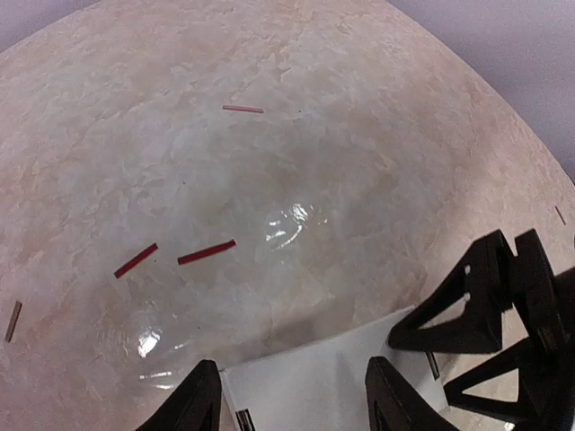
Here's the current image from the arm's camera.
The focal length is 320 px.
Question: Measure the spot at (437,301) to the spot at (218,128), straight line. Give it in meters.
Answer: 0.204 m.

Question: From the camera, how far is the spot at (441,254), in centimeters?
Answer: 25.0 cm.

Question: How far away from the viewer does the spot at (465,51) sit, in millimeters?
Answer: 433 mm.

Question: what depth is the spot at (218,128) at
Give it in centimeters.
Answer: 24.9 cm.

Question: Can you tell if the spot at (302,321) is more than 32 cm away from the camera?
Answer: Nope.

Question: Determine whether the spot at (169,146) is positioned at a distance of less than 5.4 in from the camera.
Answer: Nope.

